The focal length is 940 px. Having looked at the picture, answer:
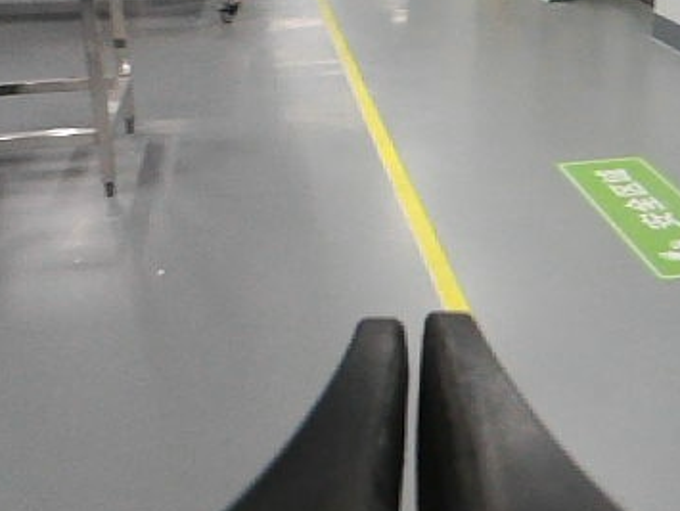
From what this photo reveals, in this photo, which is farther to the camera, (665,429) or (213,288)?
(213,288)

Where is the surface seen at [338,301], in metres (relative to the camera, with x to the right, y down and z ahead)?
(-0.001, 0.100, 2.108)

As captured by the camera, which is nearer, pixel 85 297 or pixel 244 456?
pixel 244 456

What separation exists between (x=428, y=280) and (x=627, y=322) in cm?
45.4

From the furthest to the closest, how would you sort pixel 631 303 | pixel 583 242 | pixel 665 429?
pixel 583 242 → pixel 631 303 → pixel 665 429

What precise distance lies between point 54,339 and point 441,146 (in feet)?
4.605

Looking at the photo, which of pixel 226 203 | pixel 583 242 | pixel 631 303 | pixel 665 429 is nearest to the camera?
pixel 665 429

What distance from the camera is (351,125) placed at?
10.525 feet

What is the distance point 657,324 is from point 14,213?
5.519 ft

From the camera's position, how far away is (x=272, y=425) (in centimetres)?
172.4

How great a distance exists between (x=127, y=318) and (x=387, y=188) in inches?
34.79

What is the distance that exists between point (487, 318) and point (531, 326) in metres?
0.094

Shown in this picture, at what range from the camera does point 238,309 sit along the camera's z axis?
210.2 centimetres

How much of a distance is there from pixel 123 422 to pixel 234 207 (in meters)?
0.944

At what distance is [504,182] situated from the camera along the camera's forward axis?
268.5cm

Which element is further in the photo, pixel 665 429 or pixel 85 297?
pixel 85 297

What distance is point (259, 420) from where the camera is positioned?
1744mm

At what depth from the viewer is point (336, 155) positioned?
293.6cm

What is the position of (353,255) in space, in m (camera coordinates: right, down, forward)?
(0.035, 0.000, 2.313)

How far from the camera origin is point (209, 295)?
2.163m

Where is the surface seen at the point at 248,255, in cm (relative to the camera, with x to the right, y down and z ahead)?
(-21.9, -0.2, 233.8)

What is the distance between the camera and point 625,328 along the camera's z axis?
6.399 ft

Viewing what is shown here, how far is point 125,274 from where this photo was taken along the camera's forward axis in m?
2.270
